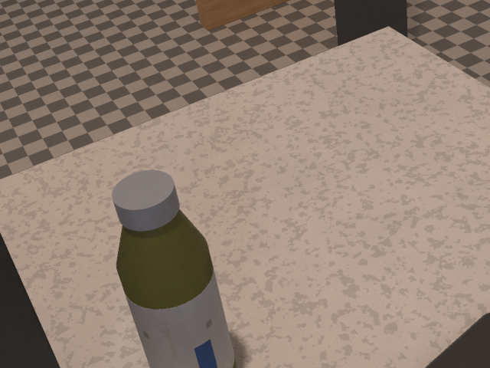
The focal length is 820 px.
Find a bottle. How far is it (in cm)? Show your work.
Location: (168, 277)
Opposite edges: (123, 285), (211, 263)
Apparent size = √((211 - 123)² + (285 - 263)²) = 91 px
True size ≈ 4.5 cm
Depth = focal length · true size / apparent size = 820 · 4.5 / 91 = 40.5 cm
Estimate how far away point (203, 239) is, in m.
0.410
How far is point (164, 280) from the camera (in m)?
0.392
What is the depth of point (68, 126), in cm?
213.6
